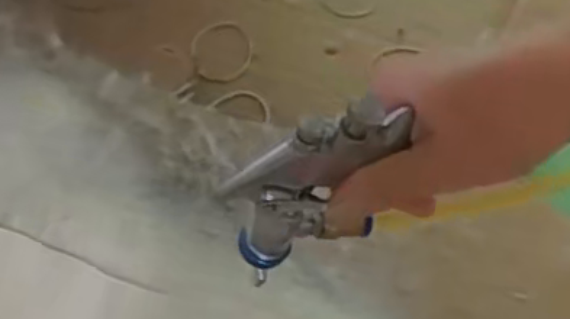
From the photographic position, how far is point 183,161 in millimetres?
608

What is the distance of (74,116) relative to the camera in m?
0.621

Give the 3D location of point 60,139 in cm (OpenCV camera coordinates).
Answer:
(-16.5, -1.4, 61.2)

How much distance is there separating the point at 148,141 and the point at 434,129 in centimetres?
31.5

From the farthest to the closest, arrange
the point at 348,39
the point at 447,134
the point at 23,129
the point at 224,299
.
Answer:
the point at 348,39 > the point at 23,129 > the point at 224,299 > the point at 447,134

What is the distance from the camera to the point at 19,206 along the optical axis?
0.580 m

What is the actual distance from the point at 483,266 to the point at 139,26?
345 mm

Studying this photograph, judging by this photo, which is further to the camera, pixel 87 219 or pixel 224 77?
pixel 224 77

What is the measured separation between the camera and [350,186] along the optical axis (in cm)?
36.3

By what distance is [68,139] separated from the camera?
61.1 cm

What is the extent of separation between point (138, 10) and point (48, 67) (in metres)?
0.105

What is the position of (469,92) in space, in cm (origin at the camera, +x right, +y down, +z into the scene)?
(7.4, -2.7, 33.5)

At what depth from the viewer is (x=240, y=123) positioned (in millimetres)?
633

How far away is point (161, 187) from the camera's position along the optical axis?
23.38 inches

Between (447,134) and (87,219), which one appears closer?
(447,134)

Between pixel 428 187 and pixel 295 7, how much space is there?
0.385 m

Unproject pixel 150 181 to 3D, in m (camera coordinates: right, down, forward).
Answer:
(-0.097, 0.016, 0.595)

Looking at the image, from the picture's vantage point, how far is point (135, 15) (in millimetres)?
708

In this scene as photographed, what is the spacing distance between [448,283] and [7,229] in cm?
30.2

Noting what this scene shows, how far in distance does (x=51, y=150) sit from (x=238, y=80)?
0.156m

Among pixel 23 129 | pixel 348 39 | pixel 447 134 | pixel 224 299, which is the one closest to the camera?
pixel 447 134

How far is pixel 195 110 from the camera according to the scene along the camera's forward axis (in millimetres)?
629

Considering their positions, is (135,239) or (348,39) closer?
(135,239)
